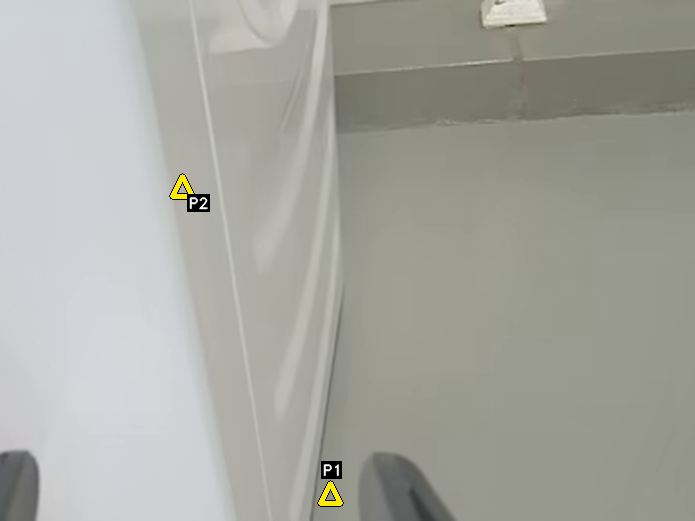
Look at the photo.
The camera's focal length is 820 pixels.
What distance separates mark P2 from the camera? 24.7 cm
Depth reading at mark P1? 57.9 cm
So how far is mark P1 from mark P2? 38.4 cm
